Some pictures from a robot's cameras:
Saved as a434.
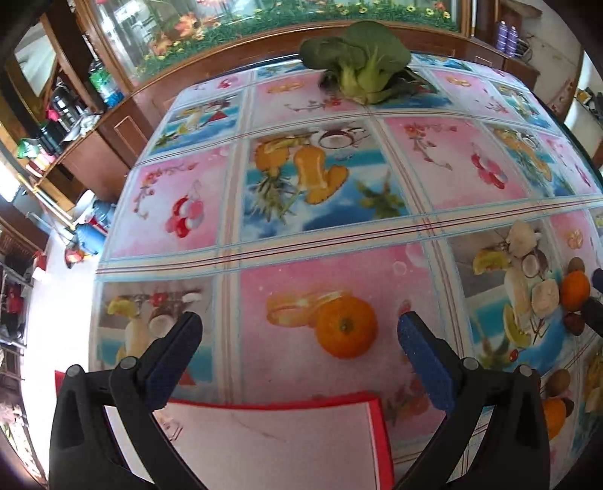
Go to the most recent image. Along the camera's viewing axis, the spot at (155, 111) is 85.2 centimeters out.
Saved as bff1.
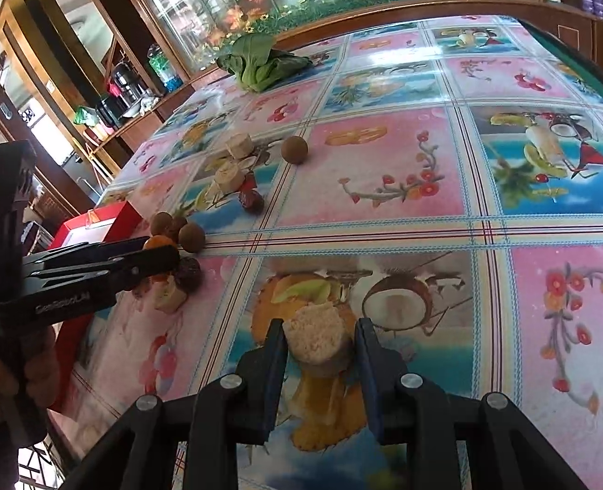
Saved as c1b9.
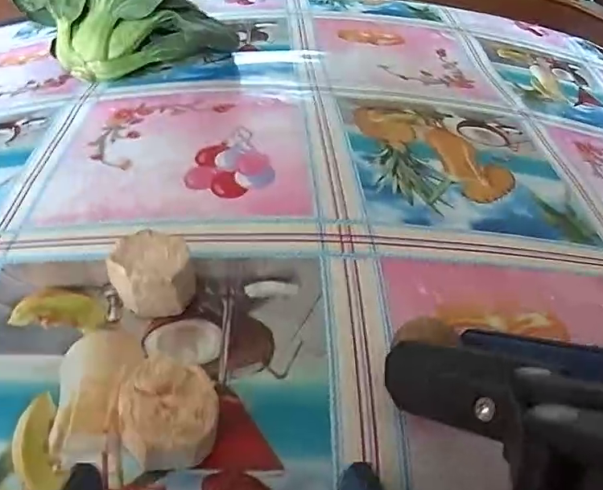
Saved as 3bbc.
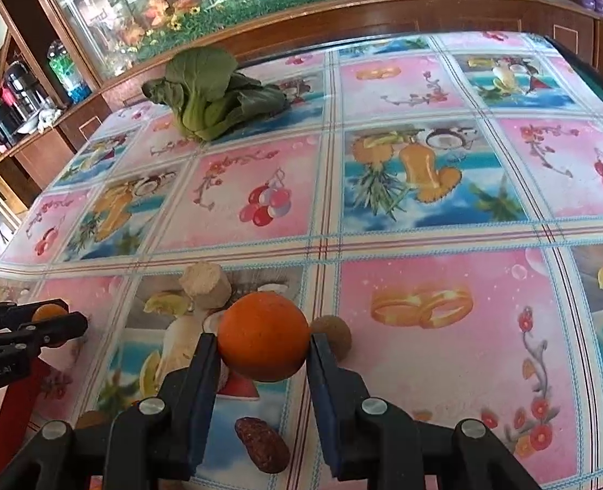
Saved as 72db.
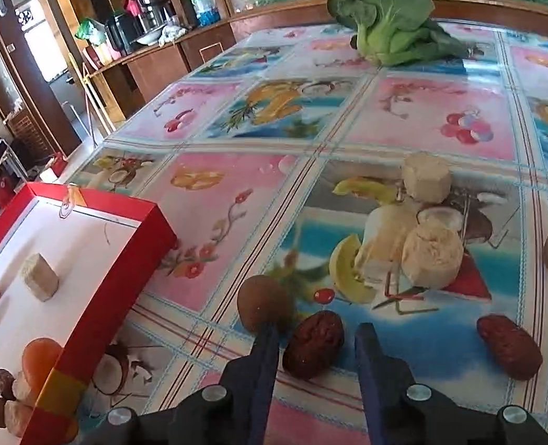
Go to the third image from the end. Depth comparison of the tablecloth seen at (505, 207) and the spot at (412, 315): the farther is the tablecloth seen at (505, 207).
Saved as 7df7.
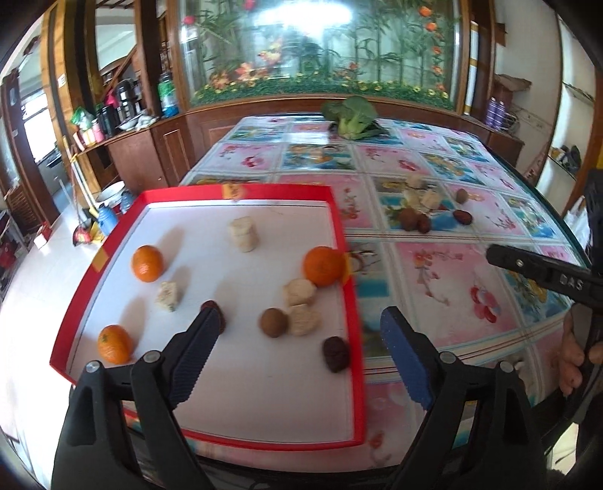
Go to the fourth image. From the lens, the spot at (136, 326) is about 19.6 centimeters away.
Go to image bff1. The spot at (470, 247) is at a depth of 12.4 centimeters.
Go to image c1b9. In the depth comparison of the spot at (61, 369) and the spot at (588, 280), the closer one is the spot at (61, 369).
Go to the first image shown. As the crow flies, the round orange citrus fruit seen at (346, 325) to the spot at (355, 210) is 7.9 centimeters.
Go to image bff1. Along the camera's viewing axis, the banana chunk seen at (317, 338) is 10.2 centimeters out.
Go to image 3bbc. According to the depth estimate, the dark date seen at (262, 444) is 12.0 centimeters from the camera.
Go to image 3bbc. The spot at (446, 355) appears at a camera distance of 13.9 centimeters.
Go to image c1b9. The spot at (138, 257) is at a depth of 14.8 centimeters.
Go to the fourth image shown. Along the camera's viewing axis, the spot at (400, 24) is 89.7 centimeters out.
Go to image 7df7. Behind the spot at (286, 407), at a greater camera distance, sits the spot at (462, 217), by 12.9 centimeters.
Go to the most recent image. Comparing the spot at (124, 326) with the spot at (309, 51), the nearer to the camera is the spot at (124, 326).
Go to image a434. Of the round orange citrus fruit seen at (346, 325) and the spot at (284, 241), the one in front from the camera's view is the round orange citrus fruit seen at (346, 325).
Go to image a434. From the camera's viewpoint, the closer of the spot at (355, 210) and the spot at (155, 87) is the spot at (355, 210).
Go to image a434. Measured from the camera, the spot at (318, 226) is 15.7 centimeters away.
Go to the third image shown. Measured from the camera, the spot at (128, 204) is 19.7 centimeters away.
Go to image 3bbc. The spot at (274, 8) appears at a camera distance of 93.8 centimeters.
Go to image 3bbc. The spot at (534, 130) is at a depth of 22.5 centimeters.
